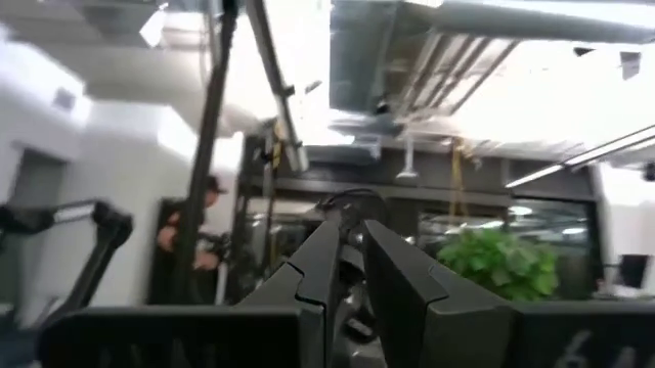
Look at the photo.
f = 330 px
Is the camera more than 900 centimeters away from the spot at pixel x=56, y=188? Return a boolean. False
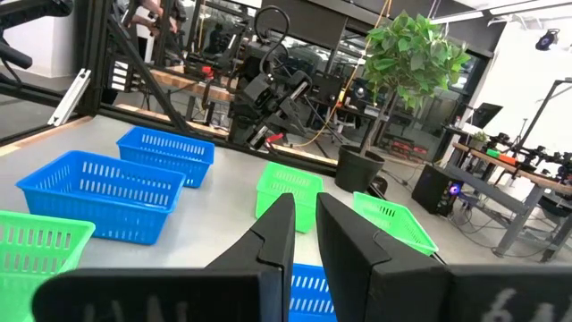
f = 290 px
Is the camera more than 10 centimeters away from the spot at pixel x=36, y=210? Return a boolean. True
